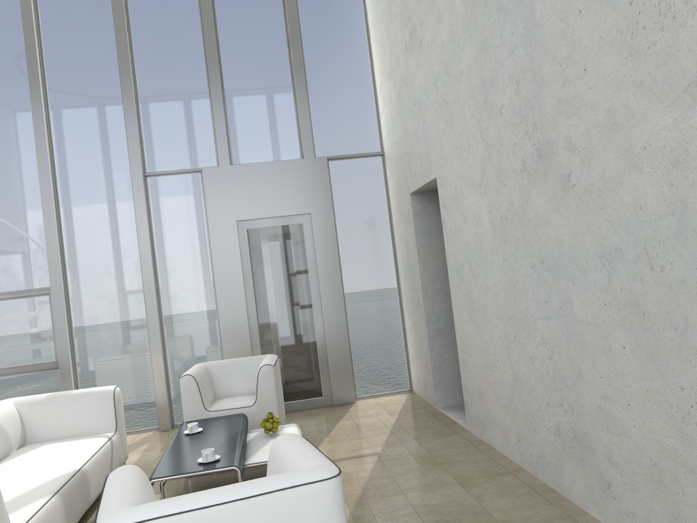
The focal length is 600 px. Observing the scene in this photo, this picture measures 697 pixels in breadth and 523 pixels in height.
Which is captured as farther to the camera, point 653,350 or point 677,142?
point 653,350

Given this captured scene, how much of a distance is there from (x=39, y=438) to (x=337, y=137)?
4149mm

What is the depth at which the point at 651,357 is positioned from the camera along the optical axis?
8.10 feet

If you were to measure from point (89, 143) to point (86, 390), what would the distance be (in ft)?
9.25

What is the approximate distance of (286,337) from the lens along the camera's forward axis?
257 inches

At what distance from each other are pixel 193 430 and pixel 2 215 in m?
3.57

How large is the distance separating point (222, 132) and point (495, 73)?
3631mm

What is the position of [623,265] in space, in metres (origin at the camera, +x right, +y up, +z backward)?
(1.18, -0.02, -2.58)

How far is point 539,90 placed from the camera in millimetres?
3132

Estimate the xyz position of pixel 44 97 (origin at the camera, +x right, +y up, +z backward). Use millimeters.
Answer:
(-3180, 1720, -6316)

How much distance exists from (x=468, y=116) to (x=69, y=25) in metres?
4.67

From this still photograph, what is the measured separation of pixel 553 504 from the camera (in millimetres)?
3294

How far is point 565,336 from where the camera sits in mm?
3158

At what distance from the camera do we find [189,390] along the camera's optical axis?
5139mm

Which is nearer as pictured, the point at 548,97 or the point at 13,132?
the point at 548,97

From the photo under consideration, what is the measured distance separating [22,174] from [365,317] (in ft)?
12.9

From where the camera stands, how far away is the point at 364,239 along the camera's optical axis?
6770 millimetres

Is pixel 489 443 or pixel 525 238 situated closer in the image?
pixel 525 238

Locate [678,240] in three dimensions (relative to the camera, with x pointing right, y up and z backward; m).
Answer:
(1.22, 0.08, -2.23)

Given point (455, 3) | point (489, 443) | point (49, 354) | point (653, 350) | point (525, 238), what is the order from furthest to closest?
point (49, 354), point (489, 443), point (455, 3), point (525, 238), point (653, 350)

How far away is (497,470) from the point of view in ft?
12.8

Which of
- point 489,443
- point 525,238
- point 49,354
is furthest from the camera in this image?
point 49,354

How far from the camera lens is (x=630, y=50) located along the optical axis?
2.38 meters
